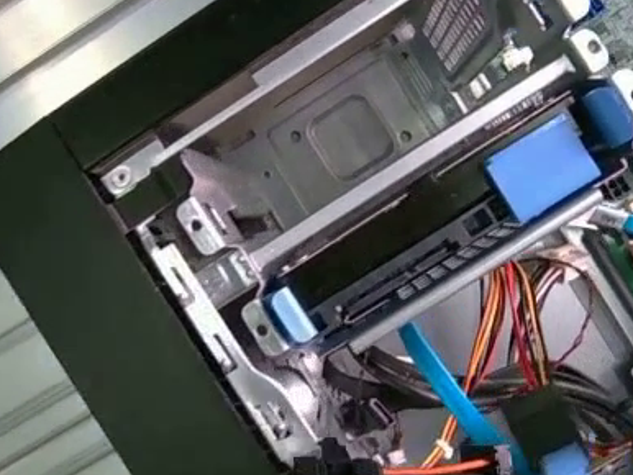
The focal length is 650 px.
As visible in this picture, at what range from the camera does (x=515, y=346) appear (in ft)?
1.024

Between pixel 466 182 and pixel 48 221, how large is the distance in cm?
11.9

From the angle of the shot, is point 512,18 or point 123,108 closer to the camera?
point 123,108

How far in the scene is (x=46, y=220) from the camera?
0.177m

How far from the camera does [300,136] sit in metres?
0.343

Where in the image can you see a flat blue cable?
(446, 400)

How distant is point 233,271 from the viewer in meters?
0.198

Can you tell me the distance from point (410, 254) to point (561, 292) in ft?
0.578

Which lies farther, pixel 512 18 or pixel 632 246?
pixel 632 246

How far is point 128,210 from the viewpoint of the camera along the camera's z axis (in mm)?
180

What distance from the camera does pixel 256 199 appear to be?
1.043 feet

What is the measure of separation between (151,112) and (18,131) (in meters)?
0.221

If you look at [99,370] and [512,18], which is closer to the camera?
[99,370]

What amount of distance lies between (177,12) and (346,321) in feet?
0.741

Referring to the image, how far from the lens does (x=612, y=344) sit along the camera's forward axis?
337mm

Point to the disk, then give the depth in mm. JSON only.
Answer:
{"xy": [430, 264], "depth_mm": 194}

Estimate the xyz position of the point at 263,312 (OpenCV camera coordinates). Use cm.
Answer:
(-1.6, 2.2, 19.0)

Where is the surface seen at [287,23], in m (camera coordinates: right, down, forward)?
(-0.008, -0.057, 0.171)

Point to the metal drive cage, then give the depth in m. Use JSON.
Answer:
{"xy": [332, 136], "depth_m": 0.342}

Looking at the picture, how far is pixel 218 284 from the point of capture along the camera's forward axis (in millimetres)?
197
